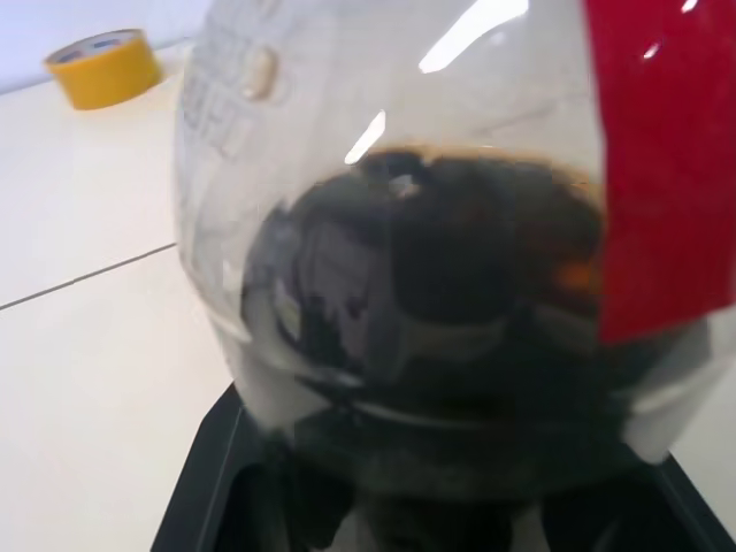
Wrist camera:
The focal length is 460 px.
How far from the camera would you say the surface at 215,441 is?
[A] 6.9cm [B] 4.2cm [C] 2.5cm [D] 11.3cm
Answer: A
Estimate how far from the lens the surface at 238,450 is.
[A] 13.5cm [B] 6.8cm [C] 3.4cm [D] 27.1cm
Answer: B
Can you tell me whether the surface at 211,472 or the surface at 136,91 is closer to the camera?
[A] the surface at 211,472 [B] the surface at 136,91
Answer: A
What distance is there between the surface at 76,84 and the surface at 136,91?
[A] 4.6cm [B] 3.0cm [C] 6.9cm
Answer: A
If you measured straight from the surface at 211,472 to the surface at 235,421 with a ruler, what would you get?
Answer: 0.9cm
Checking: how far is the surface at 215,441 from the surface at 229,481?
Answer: 0.8cm
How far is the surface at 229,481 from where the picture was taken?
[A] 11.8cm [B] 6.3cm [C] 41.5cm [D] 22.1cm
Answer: B
